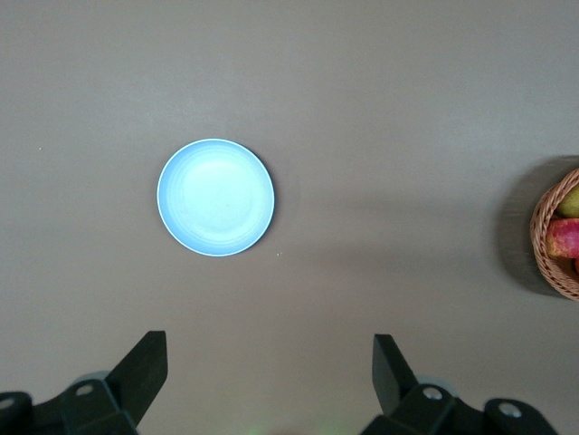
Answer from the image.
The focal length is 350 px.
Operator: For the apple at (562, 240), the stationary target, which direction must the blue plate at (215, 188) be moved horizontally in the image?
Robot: right
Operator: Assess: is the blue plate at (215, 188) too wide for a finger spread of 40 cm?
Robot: no
